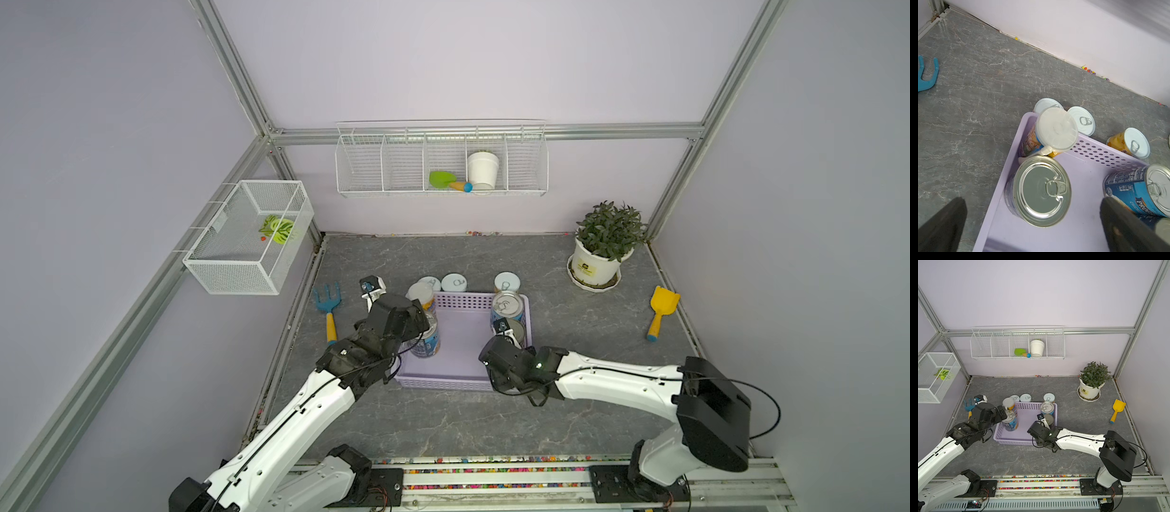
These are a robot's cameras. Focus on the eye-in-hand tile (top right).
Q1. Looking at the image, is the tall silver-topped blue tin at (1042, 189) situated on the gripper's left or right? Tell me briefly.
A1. Should be right.

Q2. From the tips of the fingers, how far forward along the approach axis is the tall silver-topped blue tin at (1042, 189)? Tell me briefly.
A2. 0.070 meters along the approach axis.

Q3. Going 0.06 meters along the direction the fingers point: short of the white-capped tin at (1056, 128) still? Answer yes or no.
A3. yes

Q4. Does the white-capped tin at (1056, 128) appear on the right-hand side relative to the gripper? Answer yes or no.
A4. yes

